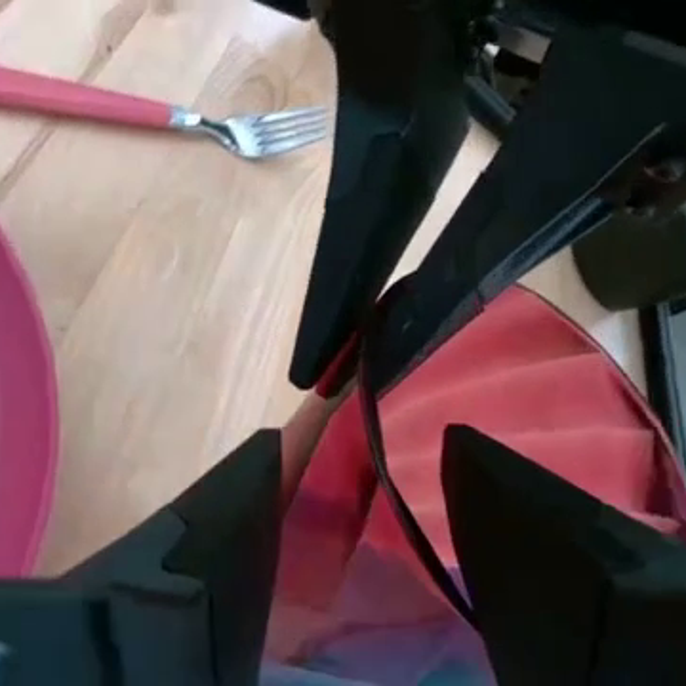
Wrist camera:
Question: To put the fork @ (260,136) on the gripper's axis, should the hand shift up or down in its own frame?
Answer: up

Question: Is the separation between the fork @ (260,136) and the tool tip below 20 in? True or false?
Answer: true

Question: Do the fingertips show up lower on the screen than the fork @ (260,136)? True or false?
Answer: true

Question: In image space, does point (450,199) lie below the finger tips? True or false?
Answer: false

